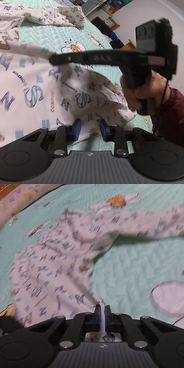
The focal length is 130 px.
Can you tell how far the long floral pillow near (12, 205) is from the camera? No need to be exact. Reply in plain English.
Roughly 774 mm from the viewpoint.

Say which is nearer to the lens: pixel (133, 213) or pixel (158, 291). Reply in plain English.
It looks like pixel (158, 291) is nearer.

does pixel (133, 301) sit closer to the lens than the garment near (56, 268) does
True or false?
true

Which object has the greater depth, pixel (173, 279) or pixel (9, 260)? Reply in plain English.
Pixel (9, 260) is the farther one.

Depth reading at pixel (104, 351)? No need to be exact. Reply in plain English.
Around 54 mm.

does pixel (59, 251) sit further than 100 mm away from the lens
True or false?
true

